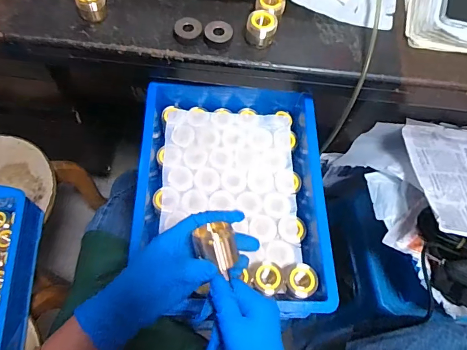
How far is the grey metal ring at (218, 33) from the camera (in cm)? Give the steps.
Opposite edges: (203, 34), (233, 34)
Actual size ≈ 4.3 cm
Size in pixels = 233 − 203 = 30 px
Focal length ≈ 370 px
Distance = focal length × actual size ÷ size in pixels = 370 × 4.3 ÷ 30 = 53.0 cm
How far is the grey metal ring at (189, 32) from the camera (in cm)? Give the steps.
Opposite edges: (172, 30), (203, 30)
Actual size ≈ 4.4 cm
Size in pixels = 203 − 172 = 31 px
Distance = focal length × actual size ÷ size in pixels = 370 × 4.4 ÷ 31 = 52.5 cm
